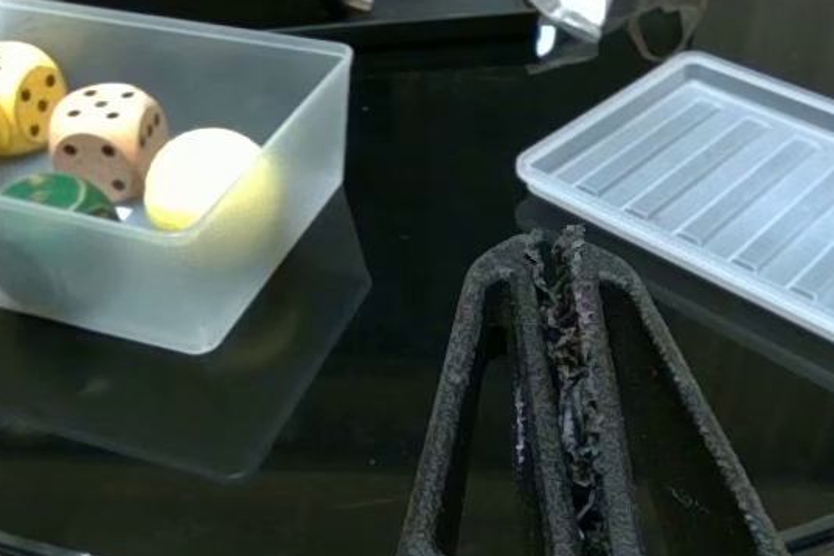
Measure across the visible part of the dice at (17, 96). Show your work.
Physical span: about 6.6 cm
Edge pixels: (0, 156), (33, 45)
Span in the image = sqrt((33 - 0)^2 + (156 - 45)^2) = 116 px
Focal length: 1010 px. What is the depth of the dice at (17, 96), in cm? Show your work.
Depth = focal length * physical span / span in the image = 1010 * 6.6 / 116 = 57.5 cm
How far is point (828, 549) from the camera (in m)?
0.390
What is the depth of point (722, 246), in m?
0.516
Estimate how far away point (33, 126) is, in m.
0.574
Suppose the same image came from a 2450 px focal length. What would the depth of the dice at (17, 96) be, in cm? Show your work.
Depth = focal length * physical span / span in the image = 2450 * 6.6 / 116 = 139.4 cm
